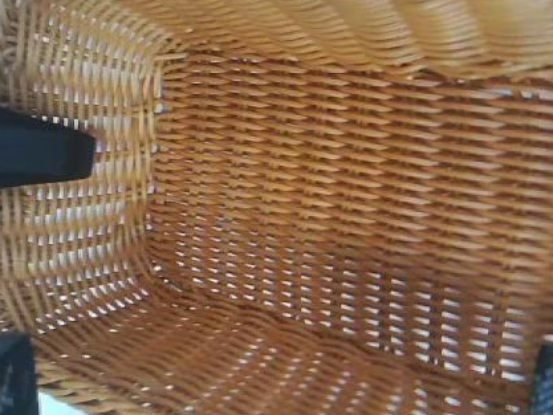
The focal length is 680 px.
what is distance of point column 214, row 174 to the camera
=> Estimated at 319 millimetres.
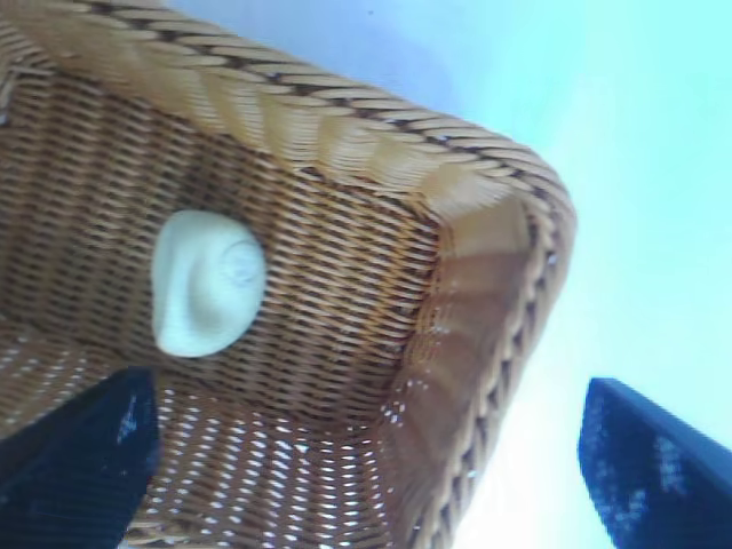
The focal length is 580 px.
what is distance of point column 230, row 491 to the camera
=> Estimated at 246 millimetres.
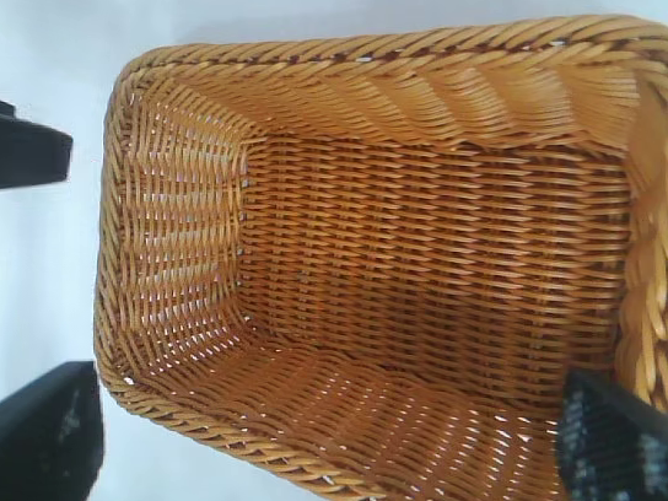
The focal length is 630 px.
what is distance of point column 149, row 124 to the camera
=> Estimated at 325 millimetres.
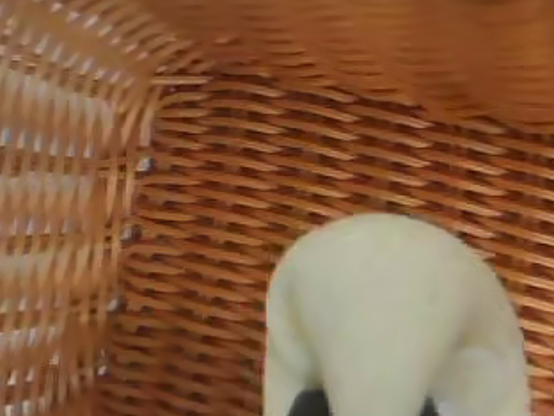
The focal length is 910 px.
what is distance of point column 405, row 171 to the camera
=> Estimated at 228 millimetres.
